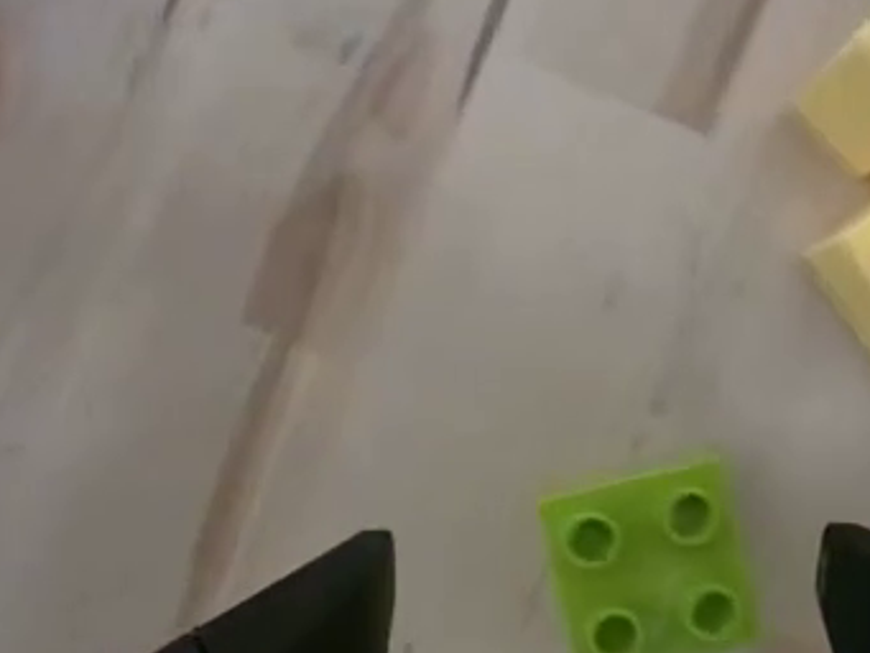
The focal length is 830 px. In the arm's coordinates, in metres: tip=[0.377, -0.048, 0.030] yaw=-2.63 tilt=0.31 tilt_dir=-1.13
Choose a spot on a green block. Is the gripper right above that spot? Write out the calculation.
Green block: pixel (651, 564)
Going straight down, the gripper lands at: (594, 532)
Error right in the image ~ 0.010 m
Error up in the image ~ -0.005 m
Image right, in the arm's axes = (cos(yaw), sin(yaw)) = (cos(-2.63), sin(-2.63)) = (-0.872, -0.490)
Image up, in the arm's axes = (-sin(yaw), cos(yaw)) = (0.490, -0.872)
Move = error right * image right + error up * image up = 0.010 * (-0.872, -0.490) + (-0.005) * (0.490, -0.872) = (-0.011, -0.001) m
New position = tip + move = (0.377, -0.048) + (-0.011, -0.001) = (0.366, -0.049) m
Length of the move = sqrt((-0.011)**2 + (-0.001)**2) = 0.011 m
Lined up (within 0.02 m)? 0.011 < 0.02, so yes
